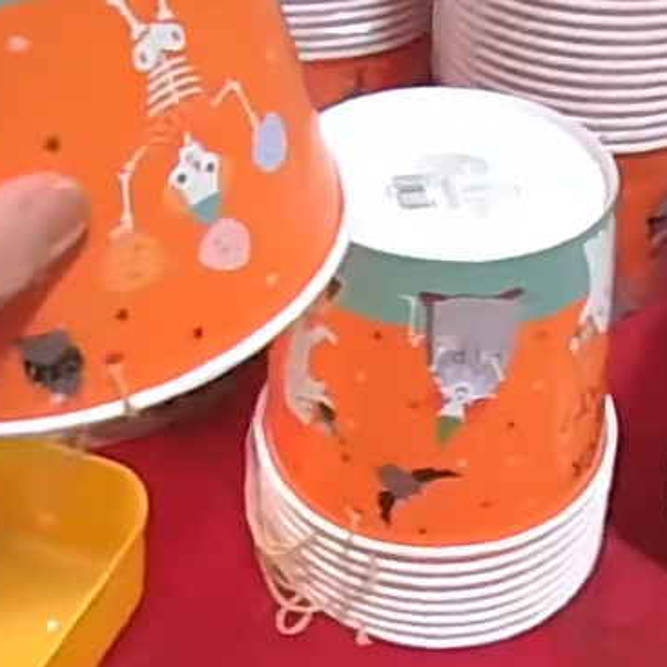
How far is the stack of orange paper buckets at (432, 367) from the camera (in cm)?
46.3
